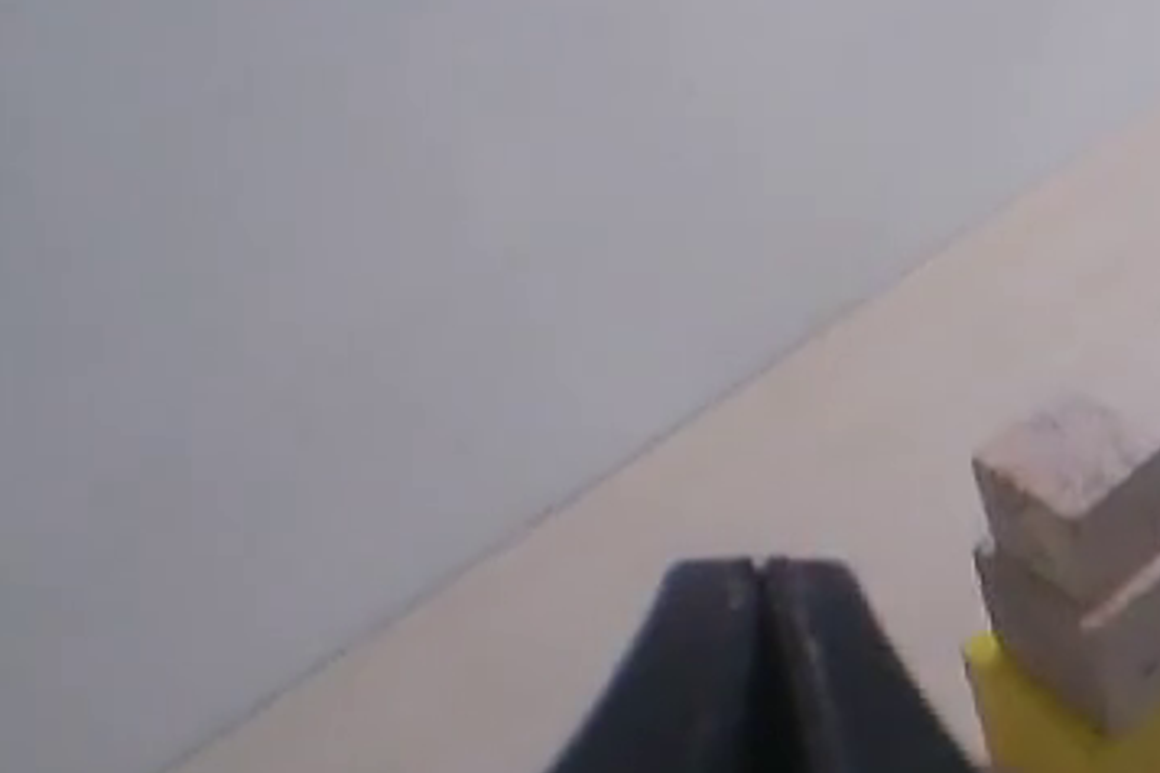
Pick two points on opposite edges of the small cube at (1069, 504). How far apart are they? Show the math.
True span ≈ 4.8 cm
Edges: (1031, 565), (1124, 420)
Apparent span = √((1124 - 1031)² + (565 - 420)²) = 172 px
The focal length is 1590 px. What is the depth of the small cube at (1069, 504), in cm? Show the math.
Depth = focal length · true span / apparent span = 1590 · 4.8 / 172 = 44.4 cm
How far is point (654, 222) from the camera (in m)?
0.790
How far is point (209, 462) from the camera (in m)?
0.699
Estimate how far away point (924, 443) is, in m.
0.791
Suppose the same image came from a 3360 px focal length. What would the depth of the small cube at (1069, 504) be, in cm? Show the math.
Depth = focal length · true span / apparent span = 3360 · 4.8 / 172 = 93.8 cm
